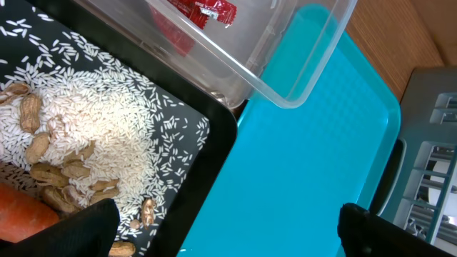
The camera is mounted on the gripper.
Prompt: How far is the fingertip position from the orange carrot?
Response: 15.7 cm

